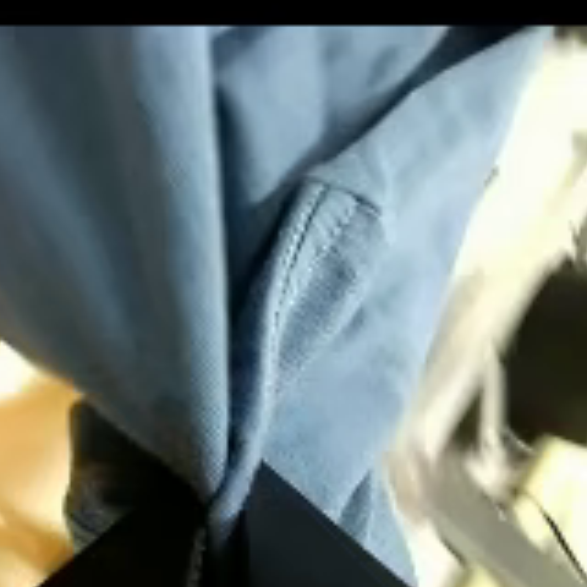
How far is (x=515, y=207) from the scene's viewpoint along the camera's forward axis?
0.59m

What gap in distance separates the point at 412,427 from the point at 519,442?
18.6cm

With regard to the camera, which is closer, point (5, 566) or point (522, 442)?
point (5, 566)

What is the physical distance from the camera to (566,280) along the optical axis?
2.043 ft

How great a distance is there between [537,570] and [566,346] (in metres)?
0.18

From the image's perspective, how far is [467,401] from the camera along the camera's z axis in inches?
23.16

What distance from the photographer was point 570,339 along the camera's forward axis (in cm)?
59.9

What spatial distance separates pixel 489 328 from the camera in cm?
58.7

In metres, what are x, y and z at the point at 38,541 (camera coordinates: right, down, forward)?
(-0.091, 0.088, 0.304)

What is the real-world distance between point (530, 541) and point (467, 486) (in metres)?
0.05

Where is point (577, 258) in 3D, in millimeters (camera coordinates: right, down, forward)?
(228, -27, 735)

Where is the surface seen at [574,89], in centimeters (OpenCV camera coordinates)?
(18.9, -13.7, 62.4)

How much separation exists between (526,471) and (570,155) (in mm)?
250

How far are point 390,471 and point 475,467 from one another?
15.4 centimetres

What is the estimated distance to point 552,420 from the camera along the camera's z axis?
0.64m

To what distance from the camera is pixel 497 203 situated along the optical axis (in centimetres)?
56.4

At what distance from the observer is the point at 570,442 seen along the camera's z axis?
64.6 cm

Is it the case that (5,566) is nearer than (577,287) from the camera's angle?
Yes

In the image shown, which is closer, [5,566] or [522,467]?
[5,566]

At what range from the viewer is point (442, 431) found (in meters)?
0.55

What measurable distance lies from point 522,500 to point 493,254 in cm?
24.6
